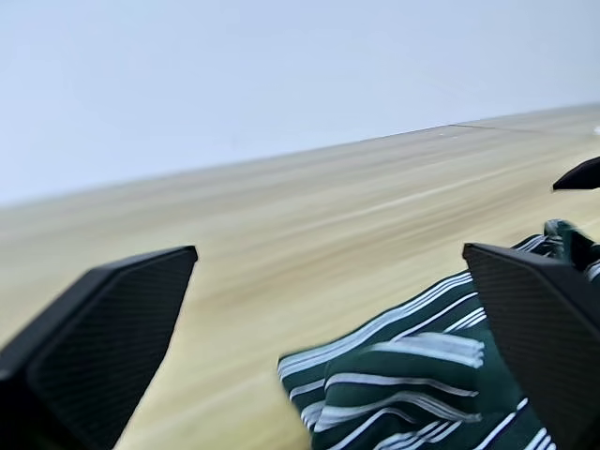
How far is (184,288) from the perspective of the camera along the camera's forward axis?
0.088 metres

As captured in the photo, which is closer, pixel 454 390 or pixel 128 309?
pixel 128 309

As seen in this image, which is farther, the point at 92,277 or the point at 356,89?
the point at 356,89

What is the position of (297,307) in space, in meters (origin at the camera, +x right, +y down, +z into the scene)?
(-0.010, 0.063, 0.265)

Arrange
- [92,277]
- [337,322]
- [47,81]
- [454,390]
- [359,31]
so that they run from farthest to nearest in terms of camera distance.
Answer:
1. [359,31]
2. [47,81]
3. [337,322]
4. [454,390]
5. [92,277]

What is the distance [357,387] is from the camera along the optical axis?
180 millimetres

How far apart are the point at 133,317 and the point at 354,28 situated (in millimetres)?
841

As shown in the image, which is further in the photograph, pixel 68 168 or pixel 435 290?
pixel 68 168

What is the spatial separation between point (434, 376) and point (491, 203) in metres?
0.325

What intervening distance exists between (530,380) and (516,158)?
66.1 centimetres

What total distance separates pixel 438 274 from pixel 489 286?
0.222 meters

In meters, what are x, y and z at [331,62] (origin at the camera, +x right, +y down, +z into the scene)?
(0.057, -0.443, 0.710)

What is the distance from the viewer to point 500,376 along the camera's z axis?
178 millimetres

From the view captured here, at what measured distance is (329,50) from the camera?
69.6 centimetres

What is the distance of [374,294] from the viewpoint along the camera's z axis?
10.63 inches

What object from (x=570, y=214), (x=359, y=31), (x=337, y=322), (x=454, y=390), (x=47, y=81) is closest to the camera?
(x=454, y=390)

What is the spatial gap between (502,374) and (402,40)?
850 mm

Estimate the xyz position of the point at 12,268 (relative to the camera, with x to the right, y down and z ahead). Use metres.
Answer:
(-0.402, 0.039, 0.381)

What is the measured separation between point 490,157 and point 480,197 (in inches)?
9.53

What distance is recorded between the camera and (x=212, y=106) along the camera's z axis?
65.2 centimetres

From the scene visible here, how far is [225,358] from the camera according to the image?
0.726 ft

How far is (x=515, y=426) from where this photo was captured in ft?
0.516

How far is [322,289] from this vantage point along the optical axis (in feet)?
0.931
